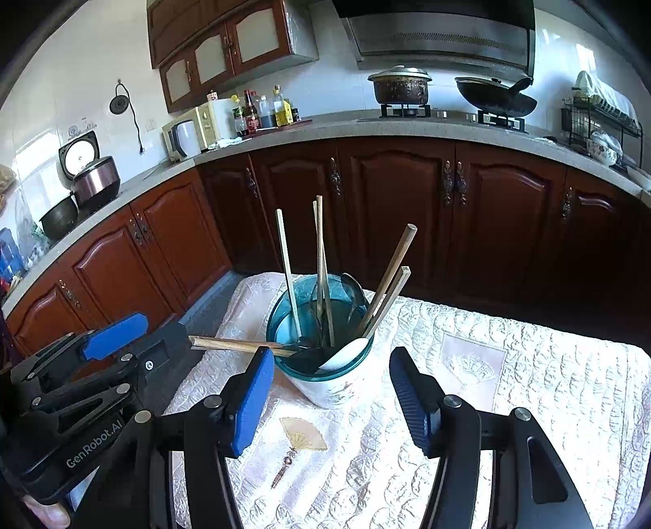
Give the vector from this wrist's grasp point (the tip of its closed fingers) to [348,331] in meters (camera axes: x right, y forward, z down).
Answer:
(0.023, 0.170, 0.014)

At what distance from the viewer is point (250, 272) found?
1.46 meters

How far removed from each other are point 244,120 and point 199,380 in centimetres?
131.1

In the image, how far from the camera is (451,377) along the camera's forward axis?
1.005ft

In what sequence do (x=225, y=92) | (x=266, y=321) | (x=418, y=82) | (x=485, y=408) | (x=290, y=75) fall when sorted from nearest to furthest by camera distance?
(x=485, y=408) → (x=266, y=321) → (x=418, y=82) → (x=290, y=75) → (x=225, y=92)

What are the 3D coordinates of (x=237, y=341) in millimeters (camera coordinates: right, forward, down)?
(-80, 209, 46)

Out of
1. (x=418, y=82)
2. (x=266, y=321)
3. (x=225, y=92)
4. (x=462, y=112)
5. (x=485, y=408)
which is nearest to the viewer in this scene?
(x=485, y=408)

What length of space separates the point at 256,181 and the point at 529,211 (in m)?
1.08

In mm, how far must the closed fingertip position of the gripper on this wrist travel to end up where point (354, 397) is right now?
210

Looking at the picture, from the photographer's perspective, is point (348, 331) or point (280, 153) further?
point (280, 153)

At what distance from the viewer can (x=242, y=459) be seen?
0.26 m

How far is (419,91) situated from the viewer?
668 mm

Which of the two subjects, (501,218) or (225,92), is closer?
(501,218)

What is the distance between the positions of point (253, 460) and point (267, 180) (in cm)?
100.6

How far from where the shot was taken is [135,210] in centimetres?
83.3

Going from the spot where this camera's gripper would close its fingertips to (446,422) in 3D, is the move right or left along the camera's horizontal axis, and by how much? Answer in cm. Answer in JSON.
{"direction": "right", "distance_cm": 3.8}

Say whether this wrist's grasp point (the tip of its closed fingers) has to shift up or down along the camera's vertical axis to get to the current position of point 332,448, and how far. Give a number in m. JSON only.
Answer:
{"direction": "down", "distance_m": 0.163}

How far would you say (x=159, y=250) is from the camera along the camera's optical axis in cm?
100.3

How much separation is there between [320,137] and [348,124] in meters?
0.11

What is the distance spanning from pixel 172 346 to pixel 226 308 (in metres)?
1.30

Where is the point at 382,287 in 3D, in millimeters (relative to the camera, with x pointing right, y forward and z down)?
(51, 233, -1)

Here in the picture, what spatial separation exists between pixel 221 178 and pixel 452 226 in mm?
1042

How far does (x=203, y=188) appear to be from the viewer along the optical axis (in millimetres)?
1145

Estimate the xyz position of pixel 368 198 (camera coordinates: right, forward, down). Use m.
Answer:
(0.147, 0.865, -0.329)

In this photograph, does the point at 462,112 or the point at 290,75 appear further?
the point at 290,75

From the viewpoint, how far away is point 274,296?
1.462ft

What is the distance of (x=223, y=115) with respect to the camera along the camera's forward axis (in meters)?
1.08
